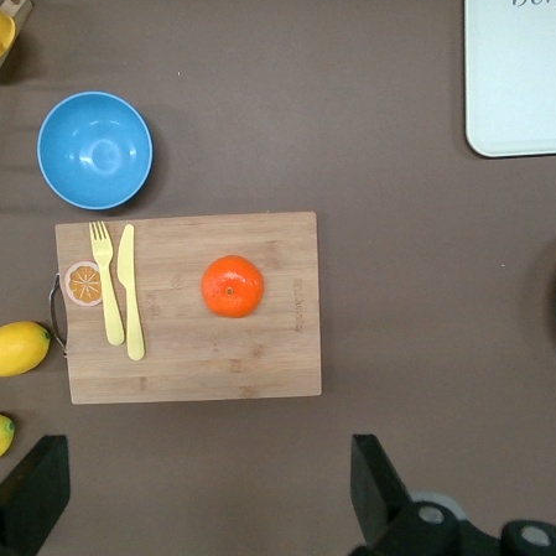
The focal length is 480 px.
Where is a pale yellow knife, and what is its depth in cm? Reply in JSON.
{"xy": [126, 270], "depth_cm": 60.3}
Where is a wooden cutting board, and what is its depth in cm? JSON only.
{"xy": [203, 354], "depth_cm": 61.6}
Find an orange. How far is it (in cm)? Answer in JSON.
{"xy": [233, 286], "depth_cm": 55.3}
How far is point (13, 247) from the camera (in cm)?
62.2
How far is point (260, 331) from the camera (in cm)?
61.0
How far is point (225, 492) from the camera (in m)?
0.65
